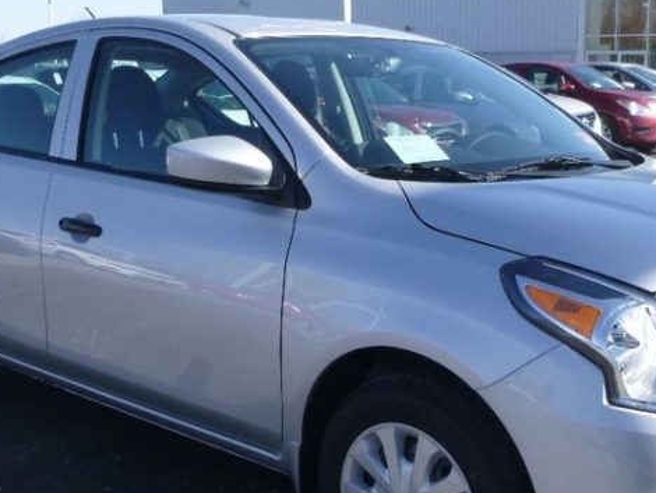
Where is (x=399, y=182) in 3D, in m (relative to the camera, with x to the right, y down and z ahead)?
(0.22, -0.19, 3.22)

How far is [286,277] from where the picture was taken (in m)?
3.21

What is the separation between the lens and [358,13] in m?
40.2

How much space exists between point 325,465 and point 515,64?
1738cm

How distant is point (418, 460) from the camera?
2.88m

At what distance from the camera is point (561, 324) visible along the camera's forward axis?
8.60ft

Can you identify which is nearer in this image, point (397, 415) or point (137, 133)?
point (397, 415)

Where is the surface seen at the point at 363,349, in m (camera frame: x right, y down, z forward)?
(0.10, 0.29, 3.01)

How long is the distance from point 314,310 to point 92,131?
143cm

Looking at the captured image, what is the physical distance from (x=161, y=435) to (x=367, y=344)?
196 centimetres

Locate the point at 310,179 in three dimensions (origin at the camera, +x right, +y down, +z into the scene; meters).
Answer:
(-0.05, -0.20, 3.29)

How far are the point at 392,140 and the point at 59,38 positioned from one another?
5.33 ft

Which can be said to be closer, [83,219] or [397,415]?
[397,415]

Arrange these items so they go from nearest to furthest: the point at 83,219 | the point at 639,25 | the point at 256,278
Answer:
the point at 256,278
the point at 83,219
the point at 639,25

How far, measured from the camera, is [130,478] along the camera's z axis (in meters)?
4.18

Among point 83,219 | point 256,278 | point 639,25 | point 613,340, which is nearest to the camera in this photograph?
point 613,340

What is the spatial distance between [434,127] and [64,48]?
1578 mm

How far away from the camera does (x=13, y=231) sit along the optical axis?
13.9ft

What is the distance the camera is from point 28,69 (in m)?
4.59

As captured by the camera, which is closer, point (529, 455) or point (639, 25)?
point (529, 455)

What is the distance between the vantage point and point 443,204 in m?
3.06

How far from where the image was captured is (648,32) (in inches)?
1240

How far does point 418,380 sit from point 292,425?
1.83 ft
